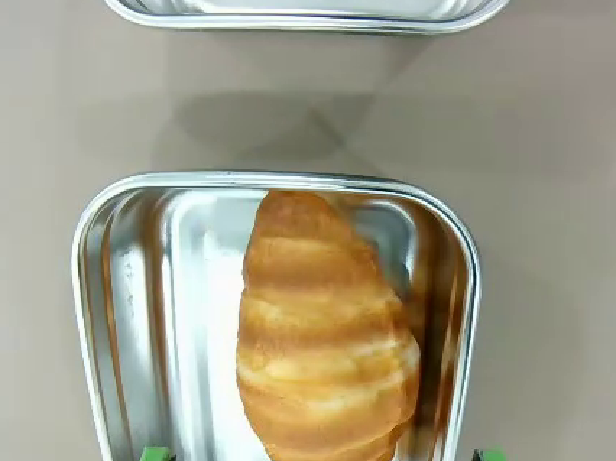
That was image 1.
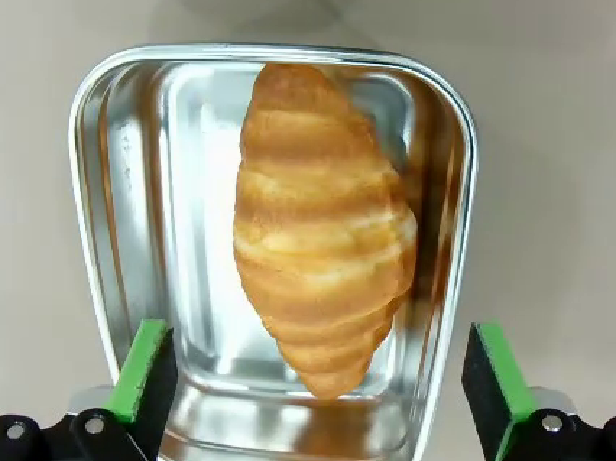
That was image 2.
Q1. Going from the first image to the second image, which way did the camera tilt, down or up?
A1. down

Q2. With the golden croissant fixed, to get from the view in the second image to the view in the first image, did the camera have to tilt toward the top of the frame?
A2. yes

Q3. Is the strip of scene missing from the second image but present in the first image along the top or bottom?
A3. top

